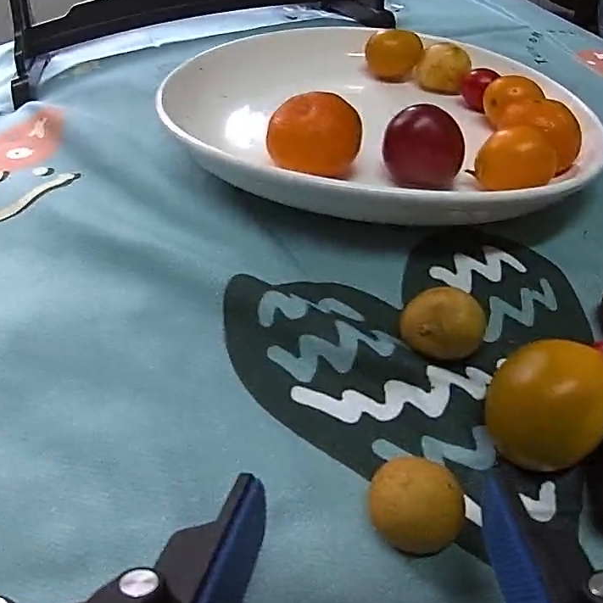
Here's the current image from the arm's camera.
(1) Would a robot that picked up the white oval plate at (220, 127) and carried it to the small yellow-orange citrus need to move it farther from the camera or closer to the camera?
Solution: Closer.
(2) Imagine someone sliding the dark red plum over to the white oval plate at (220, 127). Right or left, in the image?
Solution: Left.
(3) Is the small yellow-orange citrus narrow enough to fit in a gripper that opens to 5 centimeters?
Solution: Yes.
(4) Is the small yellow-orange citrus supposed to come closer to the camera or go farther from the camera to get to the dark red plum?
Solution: Farther.
